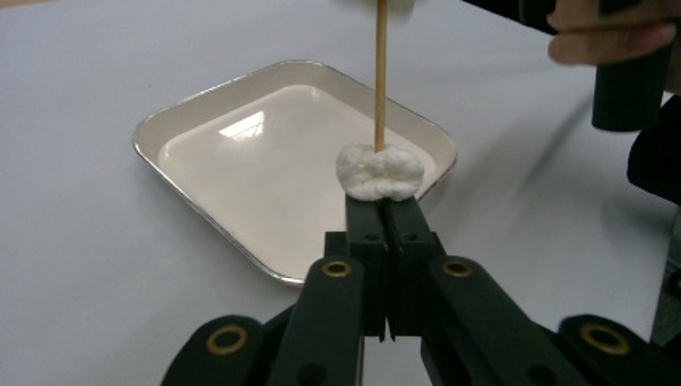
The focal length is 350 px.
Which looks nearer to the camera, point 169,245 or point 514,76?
point 169,245

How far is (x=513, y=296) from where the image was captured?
17.3 centimetres

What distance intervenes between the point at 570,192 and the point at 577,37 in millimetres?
113

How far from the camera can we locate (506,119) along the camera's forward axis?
285 mm

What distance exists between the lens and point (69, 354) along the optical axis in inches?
5.15

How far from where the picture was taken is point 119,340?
13.6 cm

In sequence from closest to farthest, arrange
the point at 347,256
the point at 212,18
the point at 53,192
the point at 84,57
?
the point at 347,256, the point at 53,192, the point at 84,57, the point at 212,18

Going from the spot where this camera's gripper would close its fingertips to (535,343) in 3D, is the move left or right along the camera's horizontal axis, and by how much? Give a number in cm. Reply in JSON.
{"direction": "right", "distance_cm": 1.9}

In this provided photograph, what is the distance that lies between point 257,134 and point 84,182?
0.099 m

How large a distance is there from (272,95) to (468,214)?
162 millimetres

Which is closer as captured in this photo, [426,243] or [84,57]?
[426,243]

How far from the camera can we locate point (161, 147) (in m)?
0.206

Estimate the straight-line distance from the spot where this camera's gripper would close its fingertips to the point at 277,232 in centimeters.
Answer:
7.9

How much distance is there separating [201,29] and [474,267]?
34.1 cm

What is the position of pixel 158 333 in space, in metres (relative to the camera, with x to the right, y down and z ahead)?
(-0.074, 0.057, 0.140)

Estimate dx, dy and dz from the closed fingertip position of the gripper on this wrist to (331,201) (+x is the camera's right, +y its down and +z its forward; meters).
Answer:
(-0.015, -0.003, 0.084)

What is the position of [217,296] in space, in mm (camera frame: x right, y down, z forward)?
(-54, 46, 153)

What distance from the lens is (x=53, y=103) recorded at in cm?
22.6

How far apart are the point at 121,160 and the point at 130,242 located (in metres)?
0.061

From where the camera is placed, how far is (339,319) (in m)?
0.057

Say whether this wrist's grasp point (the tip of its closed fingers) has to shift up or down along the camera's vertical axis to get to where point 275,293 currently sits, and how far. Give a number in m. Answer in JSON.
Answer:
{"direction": "down", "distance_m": 0.038}

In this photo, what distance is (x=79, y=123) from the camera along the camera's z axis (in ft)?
0.712

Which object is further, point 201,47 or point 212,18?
point 212,18

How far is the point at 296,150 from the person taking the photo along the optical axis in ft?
0.732

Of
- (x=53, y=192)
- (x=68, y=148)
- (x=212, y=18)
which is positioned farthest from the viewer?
(x=212, y=18)

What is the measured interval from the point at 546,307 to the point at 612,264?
0.059 meters

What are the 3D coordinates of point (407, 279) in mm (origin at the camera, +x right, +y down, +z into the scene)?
(15, 19, 77)
